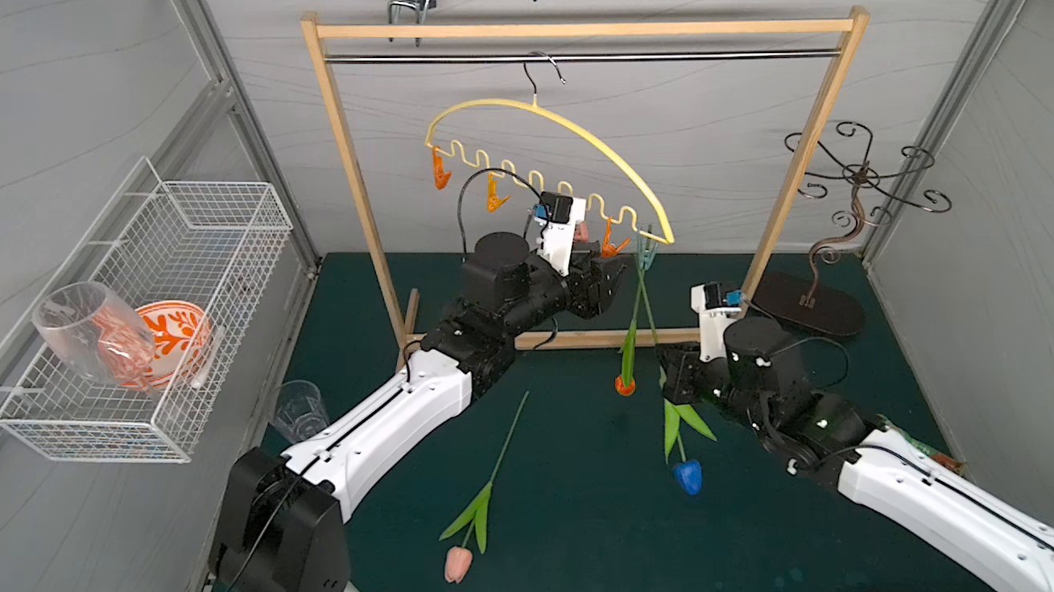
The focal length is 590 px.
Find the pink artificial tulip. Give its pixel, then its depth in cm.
(459, 563), 81.9 cm
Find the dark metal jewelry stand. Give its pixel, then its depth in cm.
(808, 300), 113.8 cm
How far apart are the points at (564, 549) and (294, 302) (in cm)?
76.5
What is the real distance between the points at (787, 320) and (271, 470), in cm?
91.8
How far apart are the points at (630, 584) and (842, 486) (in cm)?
39.4
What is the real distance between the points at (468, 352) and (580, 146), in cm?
29.1
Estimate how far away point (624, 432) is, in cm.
99.7
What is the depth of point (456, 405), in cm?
58.0
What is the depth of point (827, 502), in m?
0.551
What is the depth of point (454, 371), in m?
0.573
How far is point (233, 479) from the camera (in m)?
0.452
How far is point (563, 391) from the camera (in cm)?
103.4
